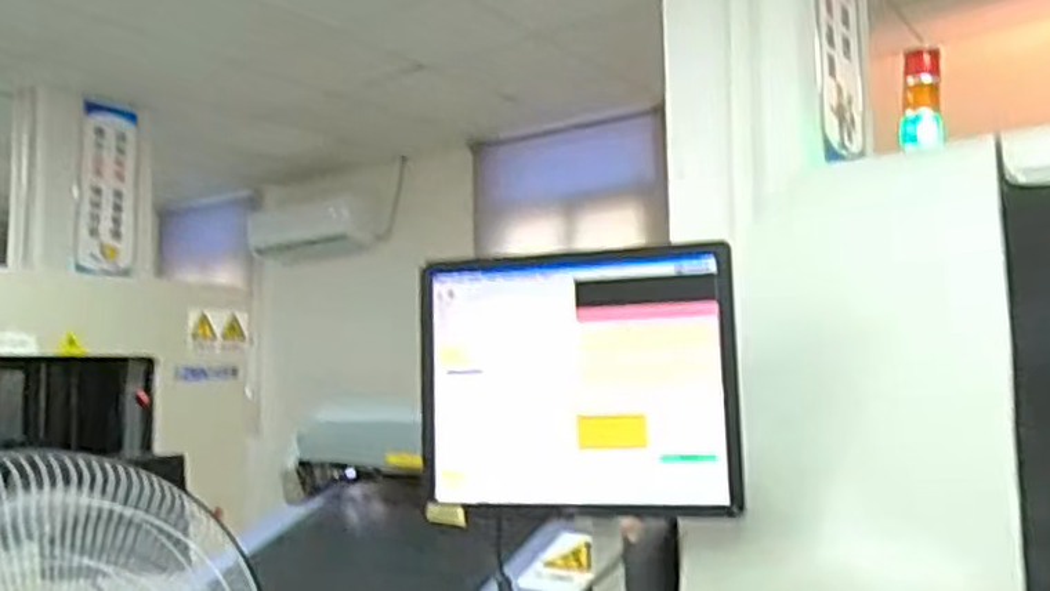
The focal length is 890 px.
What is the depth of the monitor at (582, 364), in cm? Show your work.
Edges: (420, 385), (740, 385)
True size ≈ 37.6 cm
Apparent size = 740 − 420 = 320 px
Distance = focal length × true size ÷ apparent size = 890 × 37.6 ÷ 320 = 104.6 cm
